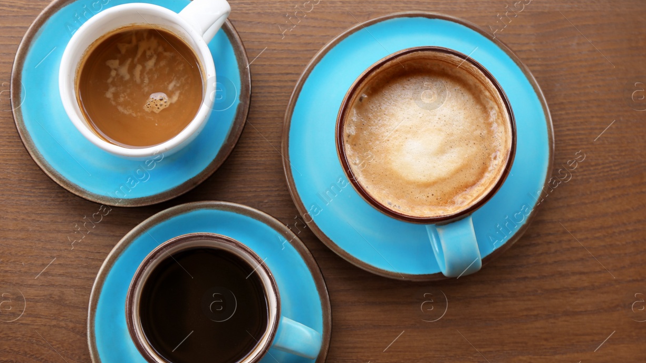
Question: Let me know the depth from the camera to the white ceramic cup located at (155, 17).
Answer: It's 0.373 m away.

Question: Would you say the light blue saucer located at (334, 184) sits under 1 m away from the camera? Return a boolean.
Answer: true

